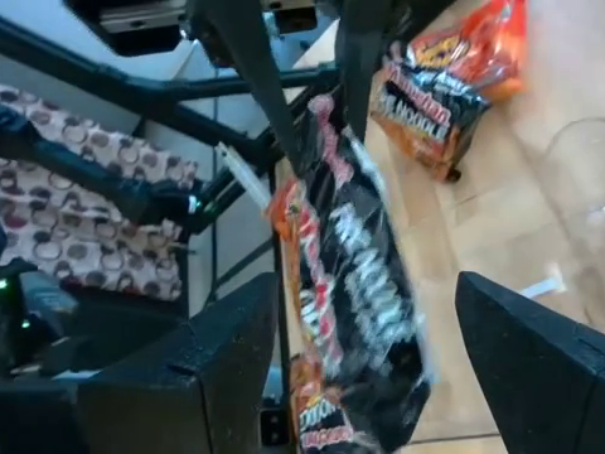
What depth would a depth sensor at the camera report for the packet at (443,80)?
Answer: about 374 millimeters
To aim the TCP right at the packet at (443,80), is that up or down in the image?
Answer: up
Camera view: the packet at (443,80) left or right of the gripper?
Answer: right
